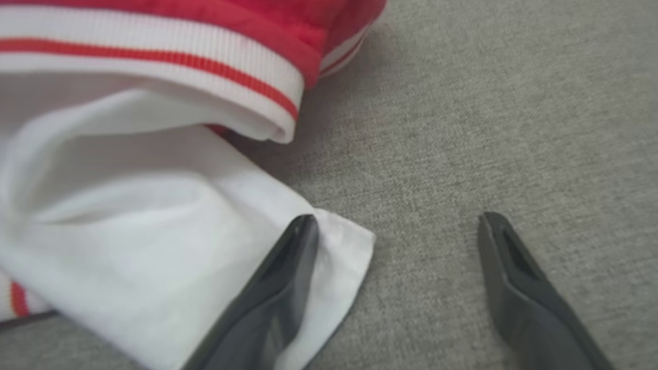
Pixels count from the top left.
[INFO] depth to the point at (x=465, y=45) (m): 0.136
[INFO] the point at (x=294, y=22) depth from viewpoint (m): 0.101
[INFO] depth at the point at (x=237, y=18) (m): 0.088
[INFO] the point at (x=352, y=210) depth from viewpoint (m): 0.112
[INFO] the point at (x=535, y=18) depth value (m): 0.135
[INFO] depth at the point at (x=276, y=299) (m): 0.079
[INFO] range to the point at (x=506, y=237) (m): 0.088
